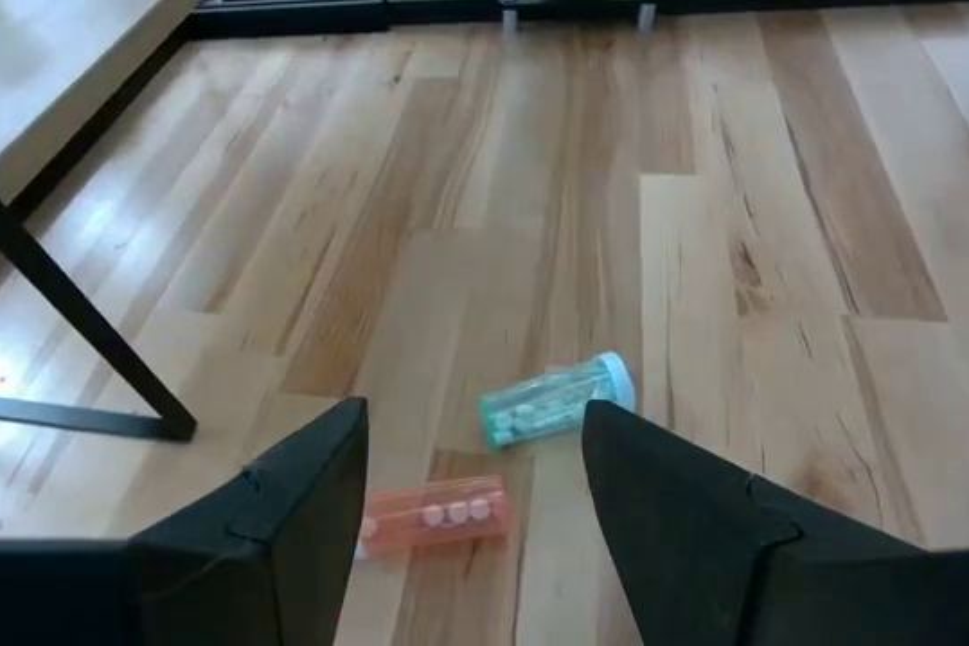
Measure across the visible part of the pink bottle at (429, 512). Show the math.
Actual span ~ 2.1 cm
Edge pixels: (425, 485), (434, 542)
Span in the image = sqrt((434 - 425)**2 + (542 - 485)**2) = 58 px
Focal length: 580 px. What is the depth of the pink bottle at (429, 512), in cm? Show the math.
Distance from the camera = focal length * actual span / span in the image = 580 * 2.1 / 58 = 21.0 cm
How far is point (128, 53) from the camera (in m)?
0.216
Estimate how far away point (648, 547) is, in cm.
8.2
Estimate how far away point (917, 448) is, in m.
0.225
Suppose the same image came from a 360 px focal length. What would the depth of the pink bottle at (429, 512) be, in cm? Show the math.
Distance from the camera = focal length * actual span / span in the image = 360 * 2.1 / 58 = 13.0 cm
